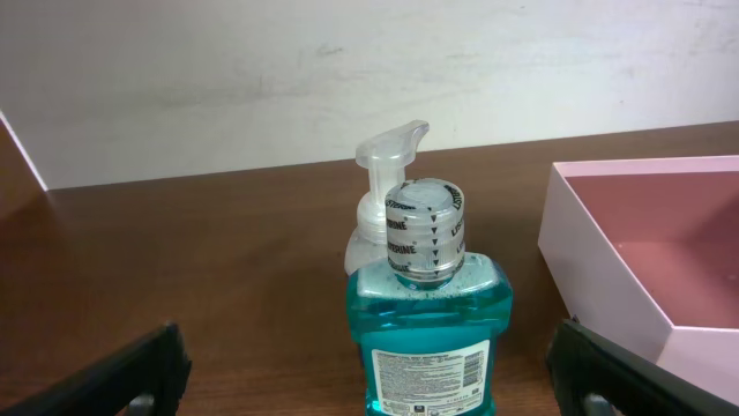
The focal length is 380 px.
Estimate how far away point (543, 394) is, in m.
0.25
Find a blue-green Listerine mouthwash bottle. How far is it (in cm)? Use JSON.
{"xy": [430, 296], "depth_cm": 15.6}
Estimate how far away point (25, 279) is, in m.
0.42
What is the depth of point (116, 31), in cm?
52.3
